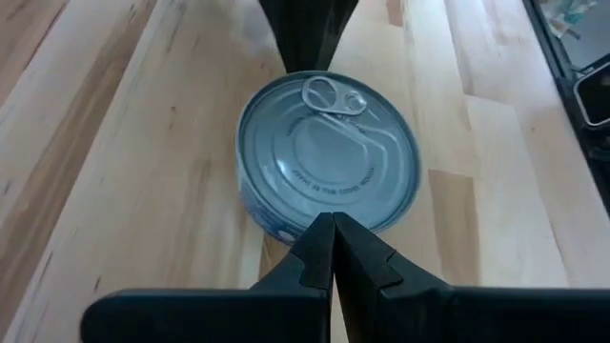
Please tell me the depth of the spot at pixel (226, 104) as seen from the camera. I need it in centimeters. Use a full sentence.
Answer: Measured from the camera, the spot at pixel (226, 104) is 17.7 cm away.
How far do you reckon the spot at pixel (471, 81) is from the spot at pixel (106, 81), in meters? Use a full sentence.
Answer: The spot at pixel (106, 81) lies at a distance from the spot at pixel (471, 81) of about 0.246 m.
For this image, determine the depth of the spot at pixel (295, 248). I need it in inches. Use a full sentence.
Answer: The camera sees the spot at pixel (295, 248) at a depth of 3.0 in.
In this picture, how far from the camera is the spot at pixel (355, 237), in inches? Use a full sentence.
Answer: In this image, the depth of the spot at pixel (355, 237) is roughly 3.2 in.
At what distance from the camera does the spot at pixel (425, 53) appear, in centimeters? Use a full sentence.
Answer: The estimated depth of the spot at pixel (425, 53) from the camera is 23.8 cm.
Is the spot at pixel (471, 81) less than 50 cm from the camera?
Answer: yes
